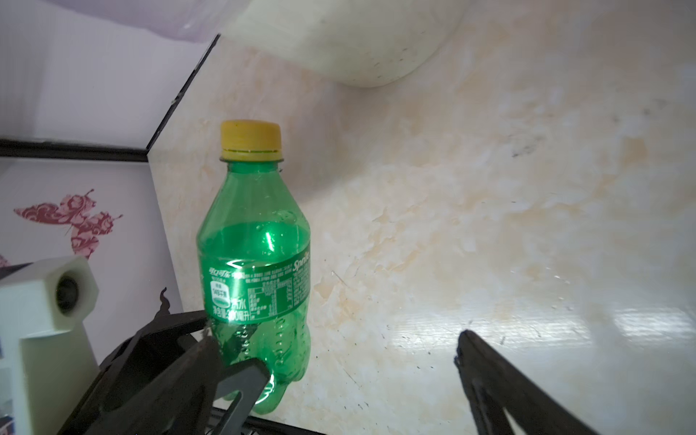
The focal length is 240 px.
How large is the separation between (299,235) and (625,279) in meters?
0.257

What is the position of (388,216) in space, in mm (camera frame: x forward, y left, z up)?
(305, -63, -12)

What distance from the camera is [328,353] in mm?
384

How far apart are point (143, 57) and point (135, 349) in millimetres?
595

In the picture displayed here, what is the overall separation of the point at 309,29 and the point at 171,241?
2.408 ft

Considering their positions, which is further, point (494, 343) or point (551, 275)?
point (494, 343)

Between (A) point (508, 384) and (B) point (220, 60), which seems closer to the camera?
(A) point (508, 384)

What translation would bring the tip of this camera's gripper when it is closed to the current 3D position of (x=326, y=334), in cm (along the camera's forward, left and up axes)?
(29.0, 1.8, -13.8)

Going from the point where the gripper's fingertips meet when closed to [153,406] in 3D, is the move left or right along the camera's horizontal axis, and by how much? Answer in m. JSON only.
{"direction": "left", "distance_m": 0.047}

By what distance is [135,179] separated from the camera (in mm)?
764

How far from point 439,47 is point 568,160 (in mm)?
155

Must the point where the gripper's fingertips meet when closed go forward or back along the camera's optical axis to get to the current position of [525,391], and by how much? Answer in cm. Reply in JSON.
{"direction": "back", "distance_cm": 3.1}

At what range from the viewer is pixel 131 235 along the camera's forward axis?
28.14 inches

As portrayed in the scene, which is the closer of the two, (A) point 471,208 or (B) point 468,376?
(B) point 468,376

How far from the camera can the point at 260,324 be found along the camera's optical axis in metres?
0.130

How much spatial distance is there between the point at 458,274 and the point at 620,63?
205mm

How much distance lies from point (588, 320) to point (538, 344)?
0.044 meters

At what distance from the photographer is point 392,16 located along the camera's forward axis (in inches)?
7.10

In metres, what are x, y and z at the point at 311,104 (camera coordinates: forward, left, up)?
(0.360, 0.039, 0.141)

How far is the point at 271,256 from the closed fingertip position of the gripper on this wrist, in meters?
0.051

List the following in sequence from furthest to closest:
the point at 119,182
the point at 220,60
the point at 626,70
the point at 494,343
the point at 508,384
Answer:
the point at 119,182
the point at 220,60
the point at 494,343
the point at 626,70
the point at 508,384

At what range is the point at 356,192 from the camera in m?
0.329

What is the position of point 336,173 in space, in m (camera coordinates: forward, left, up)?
(0.345, 0.002, 0.044)

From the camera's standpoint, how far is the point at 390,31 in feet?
0.640

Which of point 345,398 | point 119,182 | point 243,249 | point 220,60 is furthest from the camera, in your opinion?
point 119,182

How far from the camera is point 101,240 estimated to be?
664 millimetres

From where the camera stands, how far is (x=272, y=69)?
400 millimetres
